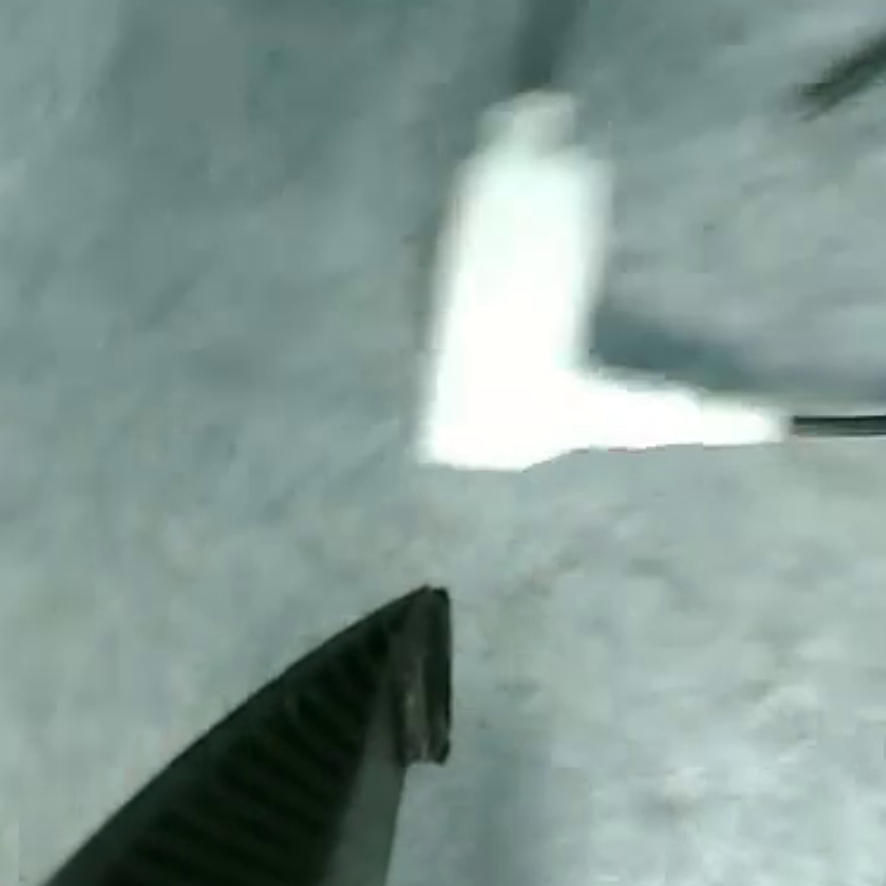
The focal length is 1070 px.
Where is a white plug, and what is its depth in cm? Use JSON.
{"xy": [516, 400], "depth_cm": 19.5}
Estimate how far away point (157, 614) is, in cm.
20.1
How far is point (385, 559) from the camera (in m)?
0.20
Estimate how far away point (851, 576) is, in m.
0.20
